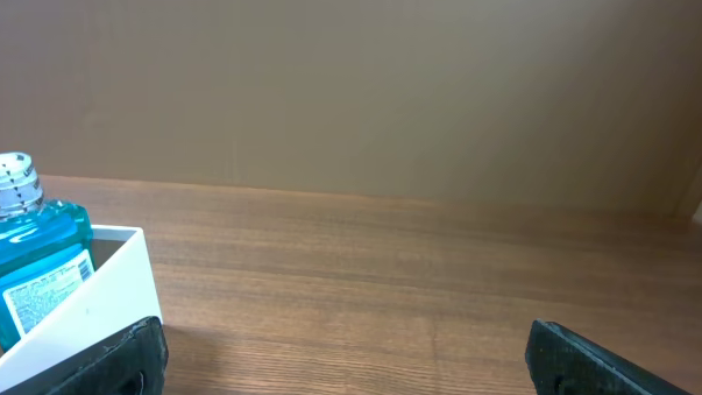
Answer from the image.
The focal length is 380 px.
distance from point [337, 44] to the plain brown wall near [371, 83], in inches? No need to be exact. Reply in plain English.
A string stretched from point [337, 44] to the plain brown wall near [371, 83] would measure 3 inches.
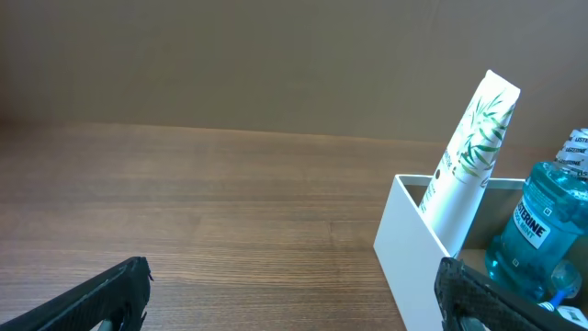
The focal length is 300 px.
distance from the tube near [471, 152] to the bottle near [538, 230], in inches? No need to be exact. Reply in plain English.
A string stretched from the tube near [471, 152] to the bottle near [538, 230] would measure 5 inches.
